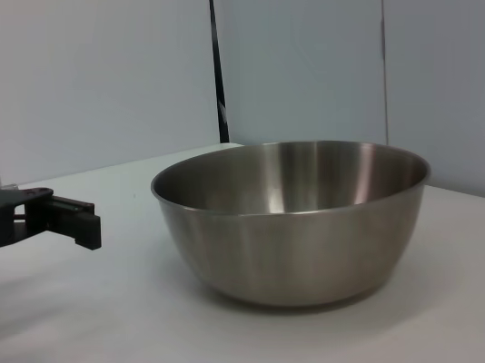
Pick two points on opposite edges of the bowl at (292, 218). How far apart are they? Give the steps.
Physical size: about 17.9 cm
Edge pixels: (169, 228), (416, 220)
Apparent size = sqrt((416 - 169)^2 + (228 - 220)^2) = 247 px
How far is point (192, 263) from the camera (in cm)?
41.9
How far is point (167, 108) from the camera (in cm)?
102.3
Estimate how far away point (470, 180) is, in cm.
62.3
